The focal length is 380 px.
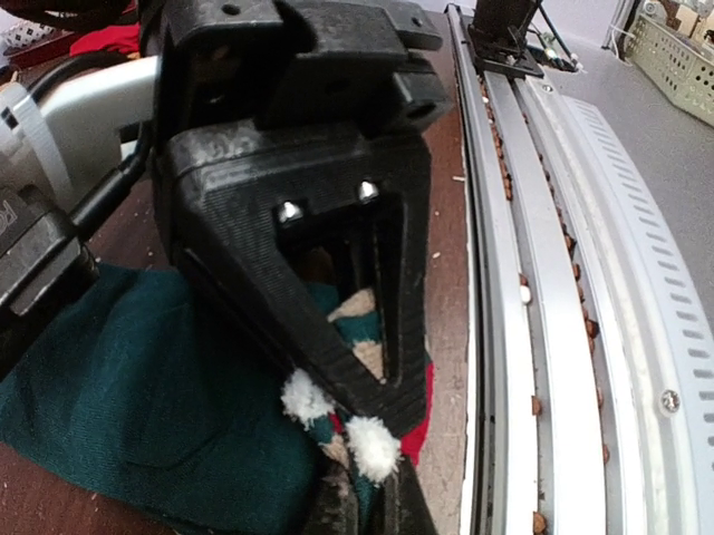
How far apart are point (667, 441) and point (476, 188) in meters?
0.16

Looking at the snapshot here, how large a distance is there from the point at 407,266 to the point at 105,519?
124 millimetres

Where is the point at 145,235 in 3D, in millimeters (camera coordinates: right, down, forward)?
(-102, -20, 153)

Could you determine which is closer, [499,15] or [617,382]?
[617,382]

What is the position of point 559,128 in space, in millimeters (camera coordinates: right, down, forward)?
(142, -111, 238)

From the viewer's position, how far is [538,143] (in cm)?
23.4

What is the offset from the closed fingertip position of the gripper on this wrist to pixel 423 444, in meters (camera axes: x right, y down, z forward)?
(0.017, 0.000, 0.017)

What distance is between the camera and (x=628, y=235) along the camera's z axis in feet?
0.57

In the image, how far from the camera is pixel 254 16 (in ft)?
0.17

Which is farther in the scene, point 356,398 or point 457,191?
point 457,191

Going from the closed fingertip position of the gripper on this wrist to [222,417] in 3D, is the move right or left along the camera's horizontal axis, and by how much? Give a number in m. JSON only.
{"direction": "left", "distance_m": 0.045}

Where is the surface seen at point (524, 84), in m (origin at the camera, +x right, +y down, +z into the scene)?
(0.144, -0.178, 0.292)

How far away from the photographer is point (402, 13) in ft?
0.23

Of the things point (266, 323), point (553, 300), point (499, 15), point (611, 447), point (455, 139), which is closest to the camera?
point (266, 323)

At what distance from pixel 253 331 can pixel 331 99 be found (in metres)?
0.06

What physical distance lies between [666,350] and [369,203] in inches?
5.90

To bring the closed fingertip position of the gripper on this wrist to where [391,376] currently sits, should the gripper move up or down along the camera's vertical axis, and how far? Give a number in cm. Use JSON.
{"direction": "up", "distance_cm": 2.7}

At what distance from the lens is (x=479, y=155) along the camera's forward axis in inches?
8.35

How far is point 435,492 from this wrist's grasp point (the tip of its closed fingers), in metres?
0.03

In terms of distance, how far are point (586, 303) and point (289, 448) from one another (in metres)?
0.14

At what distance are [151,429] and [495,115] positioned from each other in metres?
0.28

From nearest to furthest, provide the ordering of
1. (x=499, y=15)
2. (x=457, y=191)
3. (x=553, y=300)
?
(x=553, y=300)
(x=457, y=191)
(x=499, y=15)

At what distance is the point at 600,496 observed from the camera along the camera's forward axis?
0.320 feet

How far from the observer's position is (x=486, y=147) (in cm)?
21.4

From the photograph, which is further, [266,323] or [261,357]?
[261,357]

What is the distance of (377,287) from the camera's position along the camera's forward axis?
0.10 metres

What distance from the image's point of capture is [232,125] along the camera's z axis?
2.74 inches
